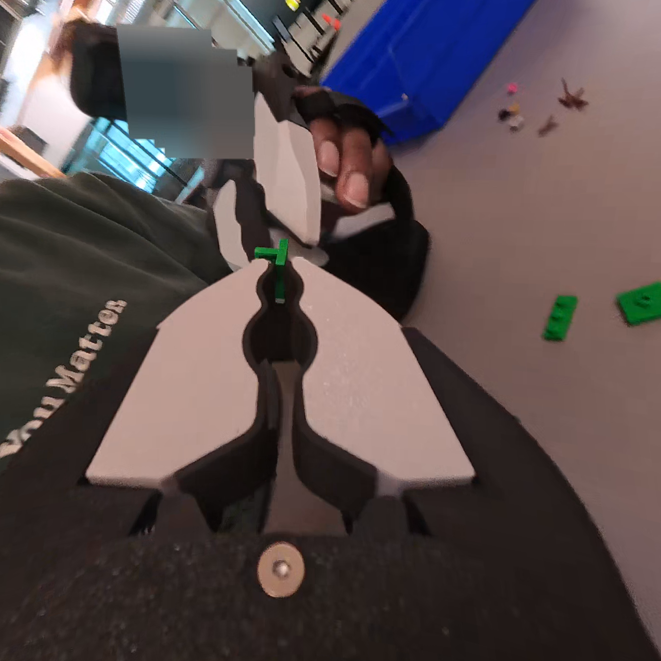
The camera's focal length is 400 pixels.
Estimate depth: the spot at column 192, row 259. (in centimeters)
It's about 41.0 cm away.

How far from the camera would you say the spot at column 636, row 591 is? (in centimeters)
About 14.5 cm.

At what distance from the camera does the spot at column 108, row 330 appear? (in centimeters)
Depth: 26.5 cm.

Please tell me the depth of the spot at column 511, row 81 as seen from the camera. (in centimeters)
Around 38.2 cm.

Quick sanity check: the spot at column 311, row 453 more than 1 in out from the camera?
Yes.

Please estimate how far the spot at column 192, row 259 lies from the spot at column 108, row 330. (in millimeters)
It comes to 165 mm.

